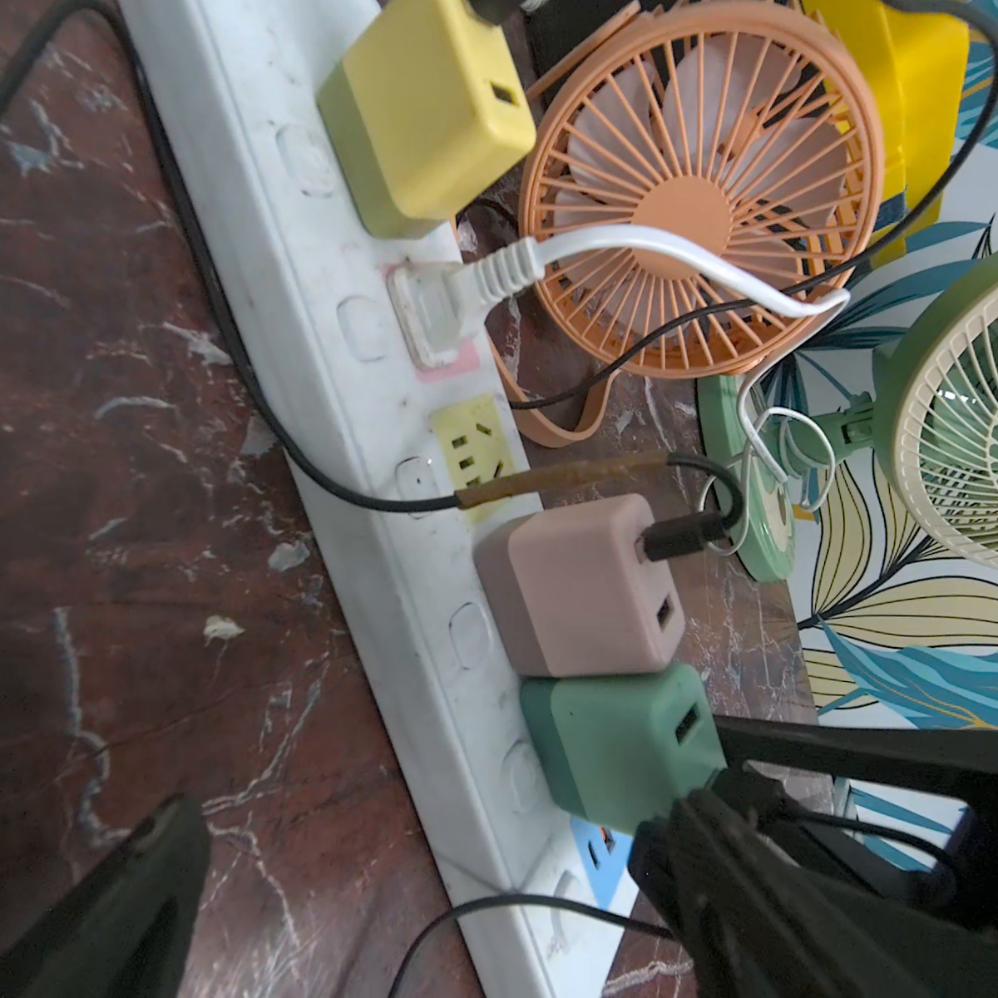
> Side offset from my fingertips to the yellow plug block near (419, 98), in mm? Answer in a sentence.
The off-center distance of the yellow plug block near (419, 98) from the gripper centerline is 4 mm left.
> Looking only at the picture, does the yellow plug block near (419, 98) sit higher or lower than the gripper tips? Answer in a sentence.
In the picture, the yellow plug block near (419, 98) appears higher than the gripper tips.
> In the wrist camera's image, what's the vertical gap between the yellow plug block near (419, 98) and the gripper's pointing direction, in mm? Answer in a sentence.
Seen from the wrist camera, the yellow plug block near (419, 98) sits off the gripper axis vertically, at 107 mm up.
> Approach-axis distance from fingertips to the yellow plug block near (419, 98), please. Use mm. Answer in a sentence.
The forward offset of the yellow plug block near (419, 98) from the gripper's fingertips along the gripper's axis is 99 mm.
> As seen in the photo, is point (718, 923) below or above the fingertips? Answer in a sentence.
In the photo, point (718, 923) is below the fingertips.
